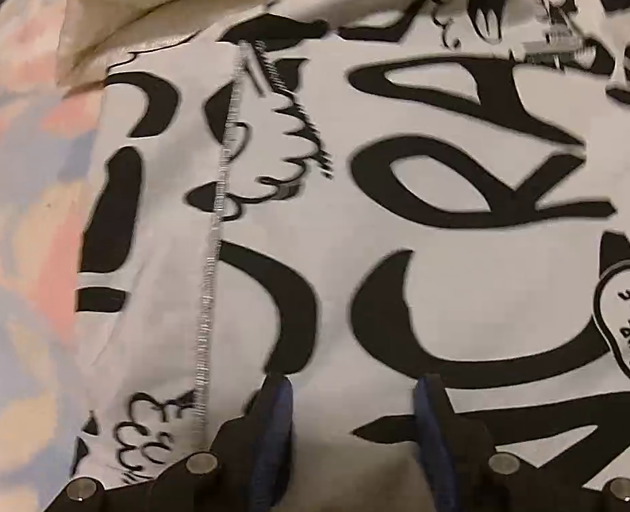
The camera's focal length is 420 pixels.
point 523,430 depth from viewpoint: 0.113 meters
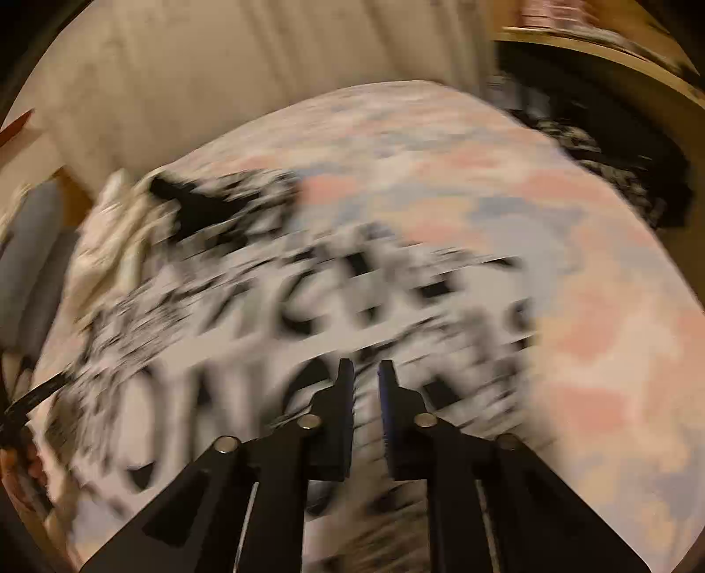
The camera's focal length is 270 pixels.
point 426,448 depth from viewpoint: 0.070 meters
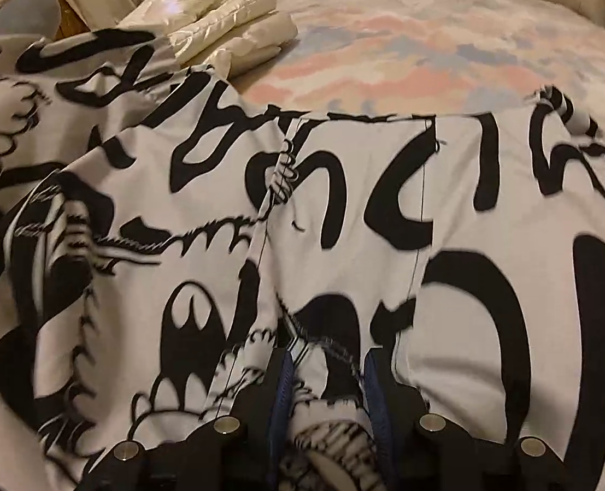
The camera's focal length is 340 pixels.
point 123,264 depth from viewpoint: 0.146 meters
